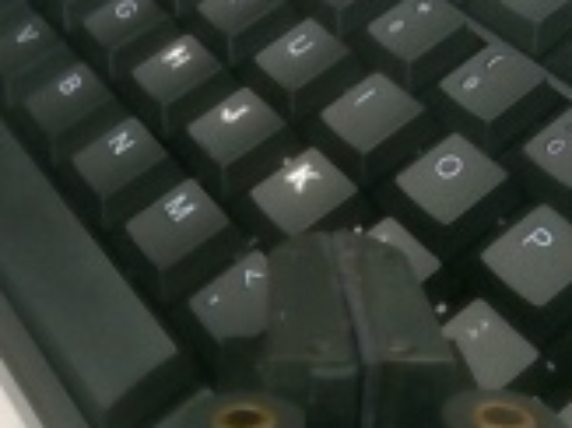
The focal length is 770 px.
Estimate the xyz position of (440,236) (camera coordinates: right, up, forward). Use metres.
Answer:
(0.024, -0.004, 0.119)

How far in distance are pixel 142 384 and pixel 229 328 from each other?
0.68 inches

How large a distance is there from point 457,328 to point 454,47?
5.5 centimetres

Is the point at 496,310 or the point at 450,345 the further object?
the point at 496,310

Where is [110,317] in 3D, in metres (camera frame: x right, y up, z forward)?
(-0.028, -0.016, 0.119)

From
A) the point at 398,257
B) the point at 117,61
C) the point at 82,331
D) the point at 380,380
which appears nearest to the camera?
the point at 380,380

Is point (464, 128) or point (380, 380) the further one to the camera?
point (464, 128)

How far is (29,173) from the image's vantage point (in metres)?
0.137

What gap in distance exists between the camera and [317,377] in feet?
0.238

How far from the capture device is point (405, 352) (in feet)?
0.242

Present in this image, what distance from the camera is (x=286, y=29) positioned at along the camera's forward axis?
148 millimetres

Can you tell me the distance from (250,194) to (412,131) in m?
0.029

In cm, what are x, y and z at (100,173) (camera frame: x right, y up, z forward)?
(-3.3, 0.7, 13.3)

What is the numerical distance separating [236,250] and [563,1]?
0.074 m

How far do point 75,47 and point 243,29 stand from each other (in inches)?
1.45

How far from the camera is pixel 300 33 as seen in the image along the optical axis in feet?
0.471

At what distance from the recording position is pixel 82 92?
5.65 inches

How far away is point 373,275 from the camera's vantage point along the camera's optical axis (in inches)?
3.52

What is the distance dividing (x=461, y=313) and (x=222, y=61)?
0.068 metres

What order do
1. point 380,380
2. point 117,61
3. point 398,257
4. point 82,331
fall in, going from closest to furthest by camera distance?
point 380,380 → point 398,257 → point 82,331 → point 117,61

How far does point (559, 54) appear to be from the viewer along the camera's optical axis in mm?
136

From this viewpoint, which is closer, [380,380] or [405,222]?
[380,380]

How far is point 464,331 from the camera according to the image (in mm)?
109
